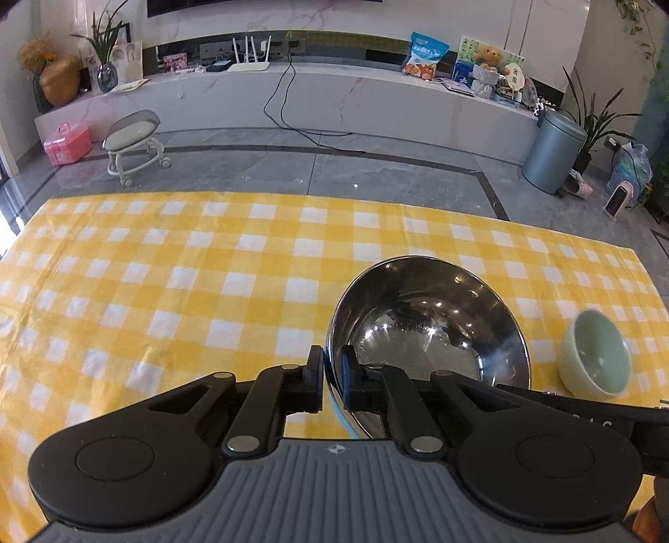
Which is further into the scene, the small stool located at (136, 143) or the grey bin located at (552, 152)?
the grey bin
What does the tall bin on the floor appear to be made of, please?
Plastic, it seems
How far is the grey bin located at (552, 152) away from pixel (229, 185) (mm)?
about 1413 millimetres
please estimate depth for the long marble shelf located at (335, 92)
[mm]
about 1197 millimetres
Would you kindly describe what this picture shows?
A black gripper is at the rim of a shiny metal bowl on a table with a yellow and white checked cover, beside a pale green cup, with a marble ledge, a small stool and potted plants in the room beyond.
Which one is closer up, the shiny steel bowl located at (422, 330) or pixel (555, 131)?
the shiny steel bowl located at (422, 330)
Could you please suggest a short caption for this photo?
Gripper at a shiny bowl
